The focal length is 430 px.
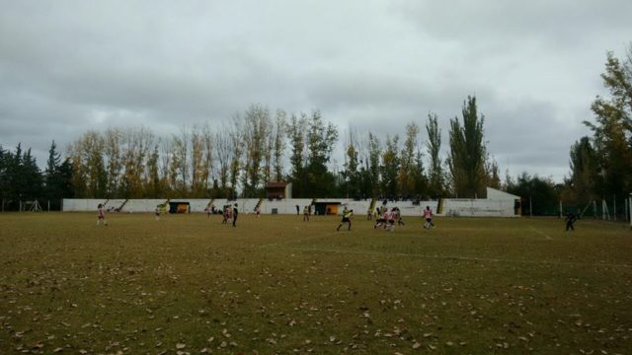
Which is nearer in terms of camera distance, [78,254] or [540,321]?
[540,321]

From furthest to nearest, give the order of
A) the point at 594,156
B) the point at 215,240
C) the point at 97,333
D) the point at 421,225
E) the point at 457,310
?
1. the point at 594,156
2. the point at 421,225
3. the point at 215,240
4. the point at 457,310
5. the point at 97,333

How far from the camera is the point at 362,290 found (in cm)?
1012

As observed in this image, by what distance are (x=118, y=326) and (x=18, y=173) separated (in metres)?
88.3

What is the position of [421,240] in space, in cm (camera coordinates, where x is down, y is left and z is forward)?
(327, -549, 2236)

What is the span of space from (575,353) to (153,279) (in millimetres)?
9380

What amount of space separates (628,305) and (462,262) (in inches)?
218

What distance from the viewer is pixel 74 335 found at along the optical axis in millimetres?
6988

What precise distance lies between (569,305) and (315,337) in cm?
559

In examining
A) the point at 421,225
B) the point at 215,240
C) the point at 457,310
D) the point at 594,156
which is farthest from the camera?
the point at 594,156

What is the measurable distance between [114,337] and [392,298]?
5.54m

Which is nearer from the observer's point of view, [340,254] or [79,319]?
[79,319]

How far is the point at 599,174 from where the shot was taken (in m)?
51.5

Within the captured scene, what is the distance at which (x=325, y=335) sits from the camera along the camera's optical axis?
23.5ft

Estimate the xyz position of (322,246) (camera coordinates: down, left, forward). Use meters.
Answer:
(3.10, -0.29, 19.34)

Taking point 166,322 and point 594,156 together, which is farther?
point 594,156

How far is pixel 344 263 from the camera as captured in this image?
14.0 m

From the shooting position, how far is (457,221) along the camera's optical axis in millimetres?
46188

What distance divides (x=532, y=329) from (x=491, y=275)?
464cm

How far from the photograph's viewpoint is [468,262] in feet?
46.5

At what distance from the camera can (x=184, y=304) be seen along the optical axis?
8859 mm

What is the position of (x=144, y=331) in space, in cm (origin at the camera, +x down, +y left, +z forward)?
(261, 289, 722)

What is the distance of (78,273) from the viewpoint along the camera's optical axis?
38.8 ft
